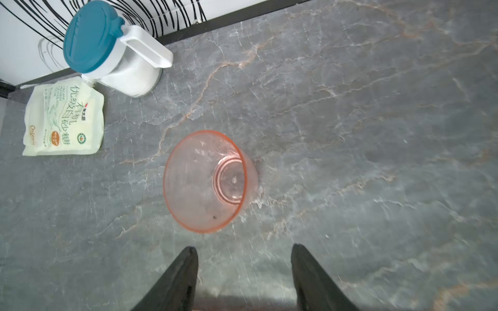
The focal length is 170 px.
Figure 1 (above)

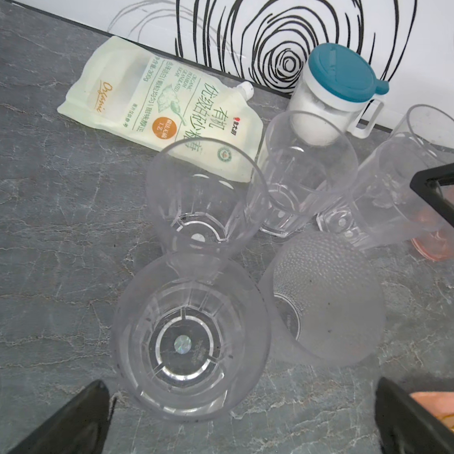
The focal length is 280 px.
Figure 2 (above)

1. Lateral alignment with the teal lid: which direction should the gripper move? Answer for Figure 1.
Left.
